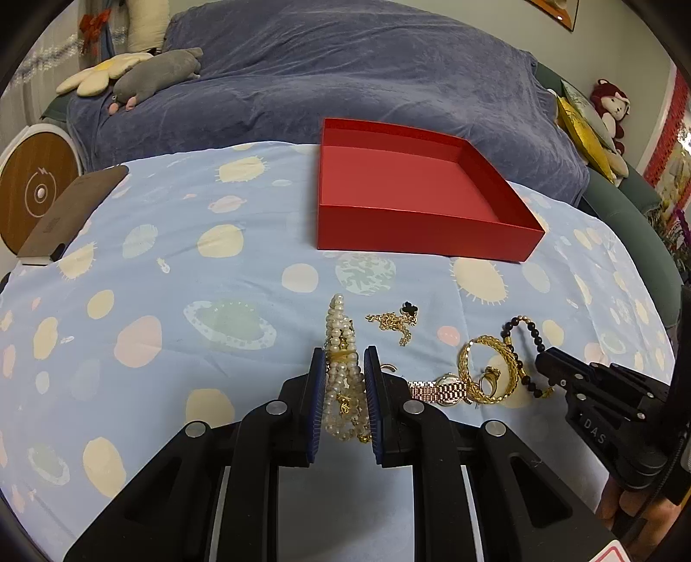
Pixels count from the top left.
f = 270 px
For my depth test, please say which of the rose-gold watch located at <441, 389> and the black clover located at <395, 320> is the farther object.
black clover

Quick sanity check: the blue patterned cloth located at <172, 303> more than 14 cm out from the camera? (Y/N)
Y

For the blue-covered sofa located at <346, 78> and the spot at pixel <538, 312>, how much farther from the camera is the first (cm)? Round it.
53

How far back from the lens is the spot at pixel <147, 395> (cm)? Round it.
14

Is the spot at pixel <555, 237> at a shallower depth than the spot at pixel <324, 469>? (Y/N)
N

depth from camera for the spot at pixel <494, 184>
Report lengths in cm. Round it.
31

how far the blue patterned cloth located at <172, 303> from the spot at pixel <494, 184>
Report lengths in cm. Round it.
40

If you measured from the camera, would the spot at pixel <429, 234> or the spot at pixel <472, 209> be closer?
spot at pixel <429, 234>

